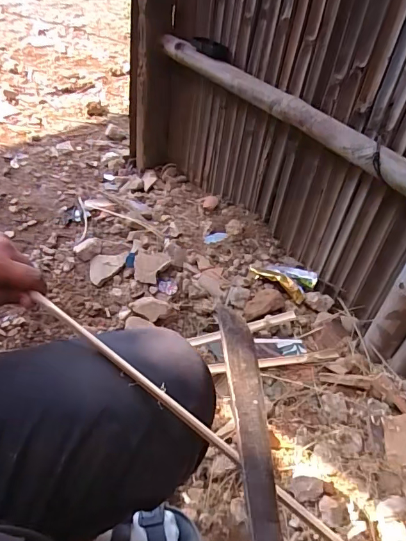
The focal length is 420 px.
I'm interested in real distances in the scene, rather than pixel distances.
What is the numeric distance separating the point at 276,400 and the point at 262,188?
59.1cm

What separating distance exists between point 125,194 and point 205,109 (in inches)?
14.21

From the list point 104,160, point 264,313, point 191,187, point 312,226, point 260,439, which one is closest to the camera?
point 260,439

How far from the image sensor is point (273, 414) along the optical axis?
32.26 inches

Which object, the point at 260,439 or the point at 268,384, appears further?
the point at 268,384

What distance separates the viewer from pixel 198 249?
1.129 metres

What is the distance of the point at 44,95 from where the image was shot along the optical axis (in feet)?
6.191

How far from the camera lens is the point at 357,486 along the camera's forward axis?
740mm

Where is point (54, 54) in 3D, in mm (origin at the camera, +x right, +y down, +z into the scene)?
(-826, -1203, 2318)

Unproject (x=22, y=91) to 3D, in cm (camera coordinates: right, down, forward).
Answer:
(-82.2, -81.9, 190.5)

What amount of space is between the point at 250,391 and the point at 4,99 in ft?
6.177

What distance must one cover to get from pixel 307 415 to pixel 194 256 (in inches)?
19.03

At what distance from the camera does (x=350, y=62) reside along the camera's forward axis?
0.847 m

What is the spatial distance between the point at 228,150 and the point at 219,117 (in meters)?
0.095

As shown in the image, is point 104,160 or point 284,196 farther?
point 104,160

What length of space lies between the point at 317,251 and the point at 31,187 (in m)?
0.931

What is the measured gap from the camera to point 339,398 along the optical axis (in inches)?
32.88

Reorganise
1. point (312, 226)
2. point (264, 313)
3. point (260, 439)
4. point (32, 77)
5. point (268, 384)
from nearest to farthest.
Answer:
point (260, 439) → point (268, 384) → point (264, 313) → point (312, 226) → point (32, 77)

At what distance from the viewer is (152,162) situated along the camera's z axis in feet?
4.901

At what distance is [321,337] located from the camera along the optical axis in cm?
93.4

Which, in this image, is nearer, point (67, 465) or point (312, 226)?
point (67, 465)

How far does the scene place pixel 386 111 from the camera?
2.685ft

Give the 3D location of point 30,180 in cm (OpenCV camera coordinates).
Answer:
(-57.5, -30.2, 139.2)
